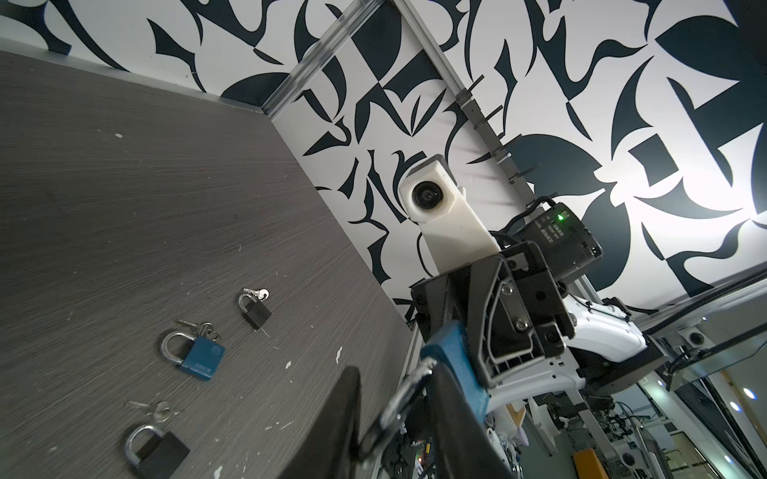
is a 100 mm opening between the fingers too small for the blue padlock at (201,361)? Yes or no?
no
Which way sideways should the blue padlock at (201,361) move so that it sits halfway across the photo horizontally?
right
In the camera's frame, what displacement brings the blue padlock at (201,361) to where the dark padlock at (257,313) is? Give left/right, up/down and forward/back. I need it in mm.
right by 17 mm, up by 24 mm, forward by 91 mm
